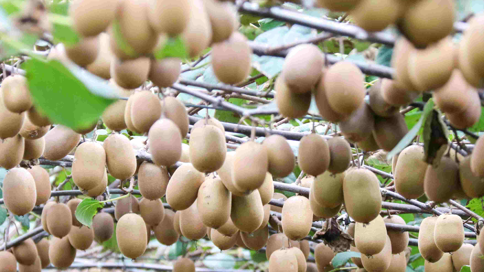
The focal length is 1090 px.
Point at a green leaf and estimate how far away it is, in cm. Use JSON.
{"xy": [67, 92], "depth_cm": 93.1}
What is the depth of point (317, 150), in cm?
123.3
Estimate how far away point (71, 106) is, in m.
0.934
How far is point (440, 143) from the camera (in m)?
1.193
